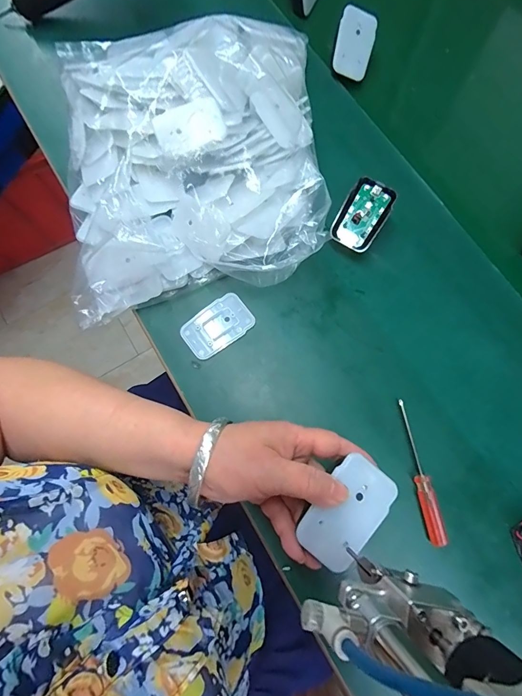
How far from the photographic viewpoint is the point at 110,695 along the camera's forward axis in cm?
19.7

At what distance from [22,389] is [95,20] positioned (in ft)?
1.603

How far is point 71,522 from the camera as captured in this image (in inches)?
8.91

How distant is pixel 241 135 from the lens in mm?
381

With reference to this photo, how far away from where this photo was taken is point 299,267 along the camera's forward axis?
390mm

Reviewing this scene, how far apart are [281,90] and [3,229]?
0.990 meters

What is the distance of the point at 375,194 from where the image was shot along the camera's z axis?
37.6cm

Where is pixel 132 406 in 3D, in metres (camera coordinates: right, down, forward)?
(-0.097, 0.044, 0.279)

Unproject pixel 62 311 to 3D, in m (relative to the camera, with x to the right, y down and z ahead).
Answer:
(-0.608, -0.112, 1.133)

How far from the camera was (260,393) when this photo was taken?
0.362m

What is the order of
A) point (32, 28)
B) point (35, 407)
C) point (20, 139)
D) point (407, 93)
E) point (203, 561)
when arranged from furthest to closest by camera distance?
point (407, 93) > point (20, 139) > point (32, 28) > point (203, 561) > point (35, 407)

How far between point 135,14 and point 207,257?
0.380 metres

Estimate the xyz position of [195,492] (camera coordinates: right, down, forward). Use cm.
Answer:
(-4.3, 9.6, 24.9)

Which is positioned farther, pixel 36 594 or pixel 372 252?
pixel 372 252

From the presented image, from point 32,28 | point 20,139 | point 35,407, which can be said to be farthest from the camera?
point 20,139

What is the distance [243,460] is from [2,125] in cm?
83.7

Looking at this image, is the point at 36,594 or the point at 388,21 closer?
the point at 36,594

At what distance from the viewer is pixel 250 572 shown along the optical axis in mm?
379

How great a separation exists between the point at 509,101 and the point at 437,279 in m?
0.936

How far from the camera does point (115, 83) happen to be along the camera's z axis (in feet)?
1.233

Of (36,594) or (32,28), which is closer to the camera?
(36,594)

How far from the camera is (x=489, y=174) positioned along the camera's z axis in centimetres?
108.4

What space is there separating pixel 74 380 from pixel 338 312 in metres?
0.251
